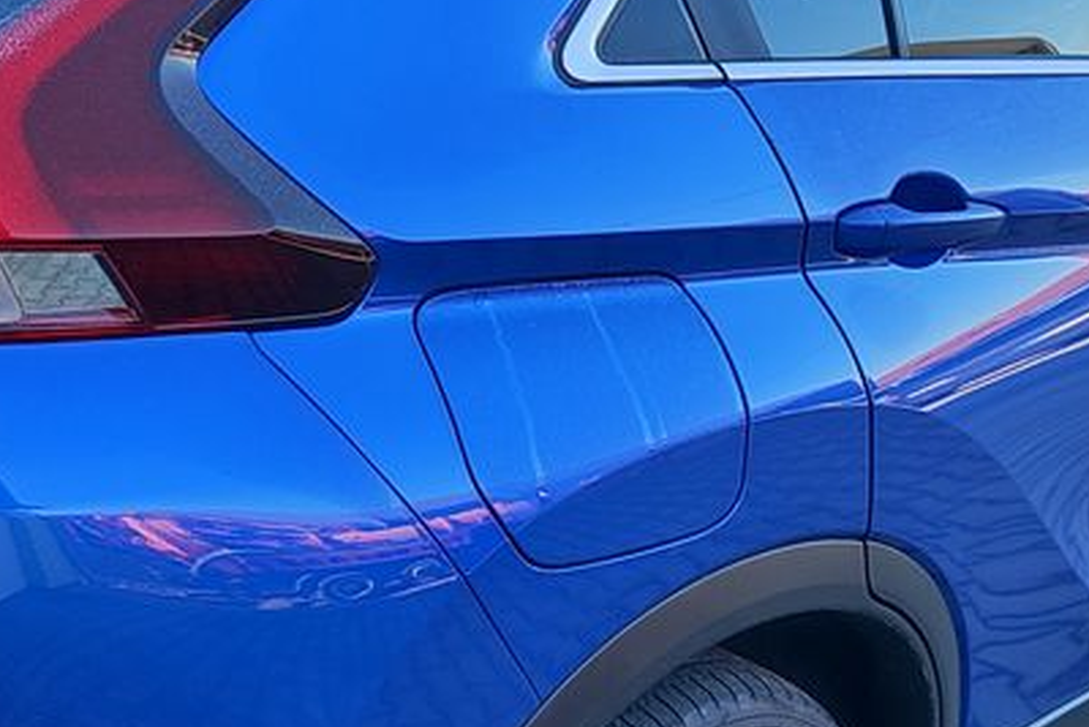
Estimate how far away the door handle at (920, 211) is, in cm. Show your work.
Opposite edges: (834, 252), (999, 205)
True span: about 15.6 cm
Span in pixels = sqrt((999 - 834)^2 + (252 - 205)^2) = 172 px
Focal length: about 1850 px
Distance from the camera = focal length * true span / span in pixels = 1850 * 15.6 / 172 = 167.8 cm
